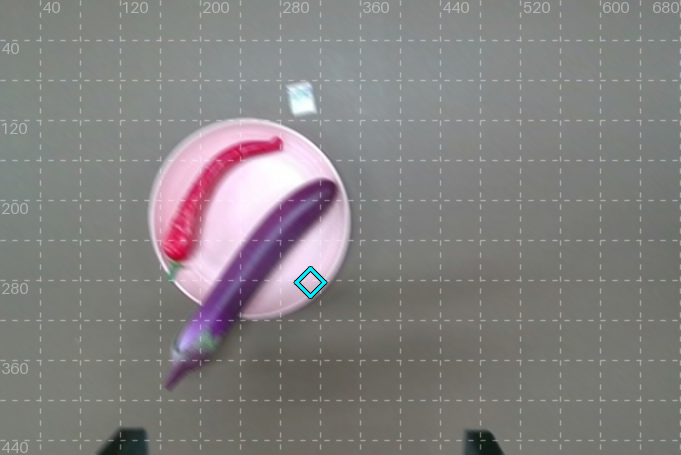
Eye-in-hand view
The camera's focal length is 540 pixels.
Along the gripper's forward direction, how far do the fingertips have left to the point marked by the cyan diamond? It's 378 millimeters.
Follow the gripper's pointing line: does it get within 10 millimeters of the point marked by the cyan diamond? No
